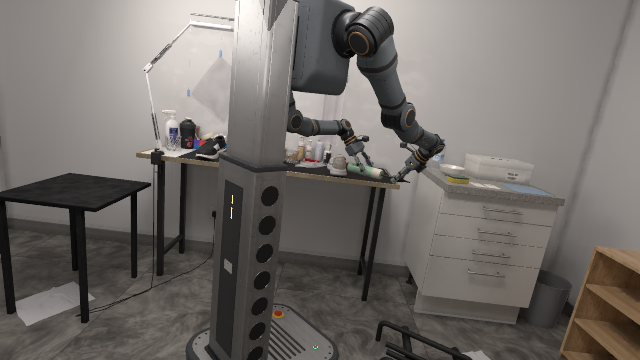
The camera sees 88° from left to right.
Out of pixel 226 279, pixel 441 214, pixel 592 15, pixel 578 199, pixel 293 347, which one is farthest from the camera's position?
pixel 578 199

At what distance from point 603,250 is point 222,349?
1703mm

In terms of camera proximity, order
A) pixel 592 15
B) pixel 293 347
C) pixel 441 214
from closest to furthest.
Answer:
pixel 293 347
pixel 441 214
pixel 592 15

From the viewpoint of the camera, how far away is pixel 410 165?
1.367 meters

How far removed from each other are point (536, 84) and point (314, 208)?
158.7 cm

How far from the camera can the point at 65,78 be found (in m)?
2.107

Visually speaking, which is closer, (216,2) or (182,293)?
(182,293)

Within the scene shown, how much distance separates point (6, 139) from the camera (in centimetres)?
220.6

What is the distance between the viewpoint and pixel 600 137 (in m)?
2.040

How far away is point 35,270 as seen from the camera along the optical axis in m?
1.900

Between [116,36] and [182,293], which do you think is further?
[116,36]

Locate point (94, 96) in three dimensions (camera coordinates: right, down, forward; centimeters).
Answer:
(-143.9, -53.3, 212.8)

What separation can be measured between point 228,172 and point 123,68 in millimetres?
1620

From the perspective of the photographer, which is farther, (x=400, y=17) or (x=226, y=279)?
(x=400, y=17)

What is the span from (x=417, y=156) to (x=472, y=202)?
1.934 feet

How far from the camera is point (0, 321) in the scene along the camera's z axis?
1.496 metres

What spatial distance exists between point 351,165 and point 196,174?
1.164 metres

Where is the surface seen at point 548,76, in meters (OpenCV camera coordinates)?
(1.394, -0.631, 2.034)

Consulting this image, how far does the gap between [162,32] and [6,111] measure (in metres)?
1.175

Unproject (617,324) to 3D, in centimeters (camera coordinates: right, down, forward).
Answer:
(147.2, 71.5, 165.0)

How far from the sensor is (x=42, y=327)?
149.2 centimetres

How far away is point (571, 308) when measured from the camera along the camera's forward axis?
2.087 meters

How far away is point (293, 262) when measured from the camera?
234.7cm
